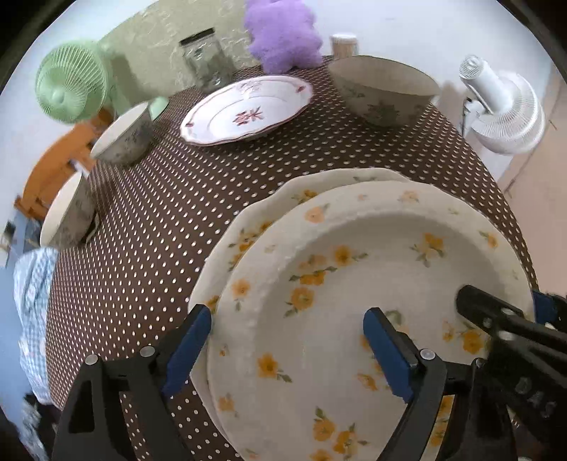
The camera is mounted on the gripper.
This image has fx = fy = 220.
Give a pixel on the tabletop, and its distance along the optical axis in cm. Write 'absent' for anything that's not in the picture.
(159, 227), 19.9 cm
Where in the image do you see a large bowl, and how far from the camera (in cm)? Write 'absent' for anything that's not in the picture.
(383, 90), 13.7 cm
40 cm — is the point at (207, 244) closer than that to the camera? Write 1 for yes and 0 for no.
1
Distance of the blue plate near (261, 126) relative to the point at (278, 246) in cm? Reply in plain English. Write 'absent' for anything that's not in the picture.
absent
